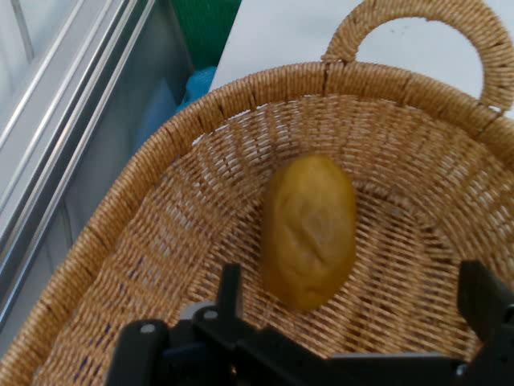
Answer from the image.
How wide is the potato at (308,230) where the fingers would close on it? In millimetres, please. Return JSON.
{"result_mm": 53}
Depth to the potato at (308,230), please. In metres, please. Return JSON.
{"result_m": 0.264}
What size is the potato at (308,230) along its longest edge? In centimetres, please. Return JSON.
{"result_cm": 9.0}
